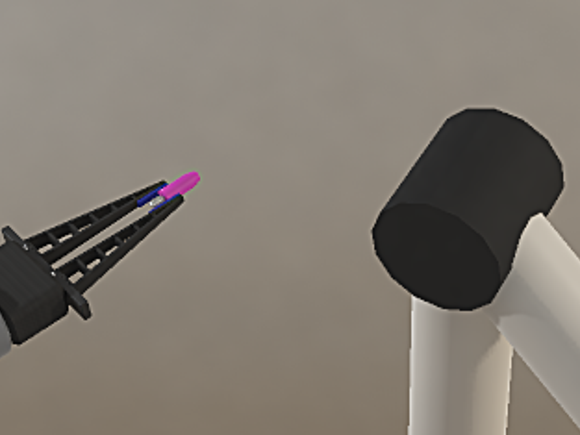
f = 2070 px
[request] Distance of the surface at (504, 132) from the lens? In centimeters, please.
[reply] 109.7 centimetres
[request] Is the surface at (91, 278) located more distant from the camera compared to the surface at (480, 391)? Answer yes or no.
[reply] yes
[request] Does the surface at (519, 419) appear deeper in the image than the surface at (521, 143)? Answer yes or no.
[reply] yes
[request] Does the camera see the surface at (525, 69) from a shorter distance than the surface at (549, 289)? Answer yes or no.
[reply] no
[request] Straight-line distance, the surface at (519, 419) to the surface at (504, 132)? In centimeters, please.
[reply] 79.9 centimetres
